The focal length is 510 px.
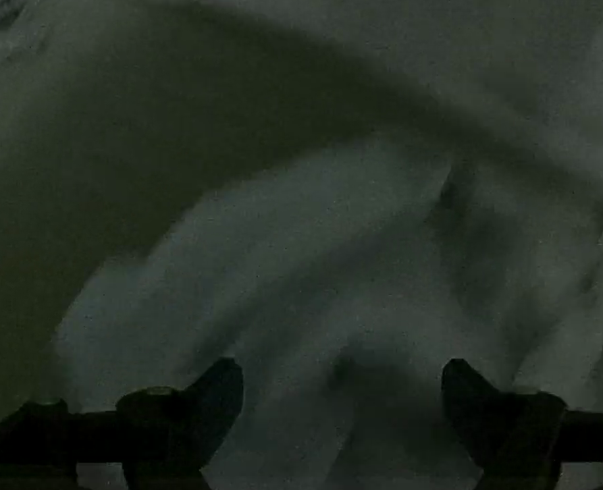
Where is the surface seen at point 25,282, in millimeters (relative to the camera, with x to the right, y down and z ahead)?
(-153, 21, 243)

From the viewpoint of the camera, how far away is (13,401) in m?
0.204

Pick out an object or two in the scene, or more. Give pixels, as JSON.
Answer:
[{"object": "tabletop", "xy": [86, 137]}, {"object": "white garment", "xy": [478, 42]}]

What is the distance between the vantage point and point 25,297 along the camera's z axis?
0.783ft

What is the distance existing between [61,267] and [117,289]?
3.8 cm

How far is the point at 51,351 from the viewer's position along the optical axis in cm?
22.5

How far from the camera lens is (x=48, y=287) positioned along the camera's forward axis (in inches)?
9.68

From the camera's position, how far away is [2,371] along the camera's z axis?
21.1 cm

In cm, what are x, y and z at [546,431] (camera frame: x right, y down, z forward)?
(4.4, 3.5, 7.9)

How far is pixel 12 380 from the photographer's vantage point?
0.210 m

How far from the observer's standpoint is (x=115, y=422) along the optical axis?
0.089m

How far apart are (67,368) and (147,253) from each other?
0.270 feet

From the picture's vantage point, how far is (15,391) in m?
0.207
